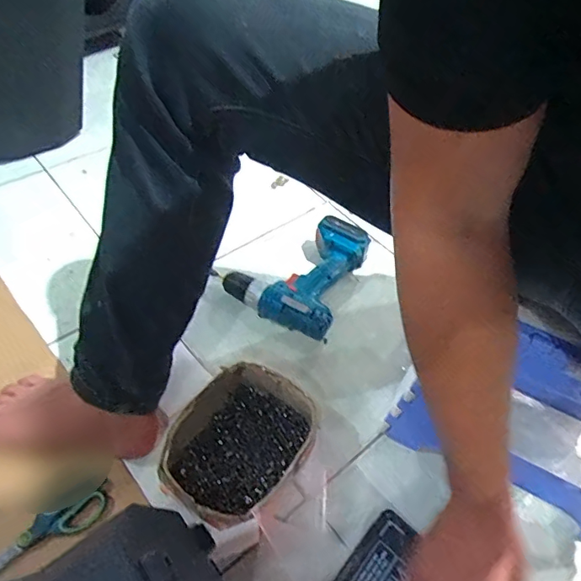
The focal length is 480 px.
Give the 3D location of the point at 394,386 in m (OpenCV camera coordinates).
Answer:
(0.152, 0.140, 0.706)

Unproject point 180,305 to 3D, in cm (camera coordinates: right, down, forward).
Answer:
(-12.6, 1.7, 55.6)

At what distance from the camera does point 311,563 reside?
1.799 feet

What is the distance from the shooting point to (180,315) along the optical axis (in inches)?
22.13

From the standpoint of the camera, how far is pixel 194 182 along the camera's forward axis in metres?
0.468

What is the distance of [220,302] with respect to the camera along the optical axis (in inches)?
30.98

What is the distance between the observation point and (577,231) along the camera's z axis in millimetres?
358

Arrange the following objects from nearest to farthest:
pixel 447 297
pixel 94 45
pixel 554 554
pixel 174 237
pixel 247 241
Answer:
pixel 447 297 < pixel 174 237 < pixel 554 554 < pixel 247 241 < pixel 94 45

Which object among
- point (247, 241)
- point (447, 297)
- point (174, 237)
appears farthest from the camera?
point (247, 241)

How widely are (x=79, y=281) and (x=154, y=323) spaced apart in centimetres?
32.2

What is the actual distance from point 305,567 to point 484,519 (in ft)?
0.805

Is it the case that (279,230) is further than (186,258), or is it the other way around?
(279,230)

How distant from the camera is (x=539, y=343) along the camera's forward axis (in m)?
0.452

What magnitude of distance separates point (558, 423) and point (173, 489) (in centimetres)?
53.3

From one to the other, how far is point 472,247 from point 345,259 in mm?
479

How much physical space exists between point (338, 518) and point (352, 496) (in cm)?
3.4

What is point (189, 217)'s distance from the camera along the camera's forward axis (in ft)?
1.621

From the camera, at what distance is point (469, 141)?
265 millimetres

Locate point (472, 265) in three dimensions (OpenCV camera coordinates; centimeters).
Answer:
(12.4, -1.7, 32.5)

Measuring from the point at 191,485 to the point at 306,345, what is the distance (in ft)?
0.842

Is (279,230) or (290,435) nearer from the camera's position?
(290,435)

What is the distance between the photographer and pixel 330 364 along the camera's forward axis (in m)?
0.724

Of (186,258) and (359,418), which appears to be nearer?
(186,258)
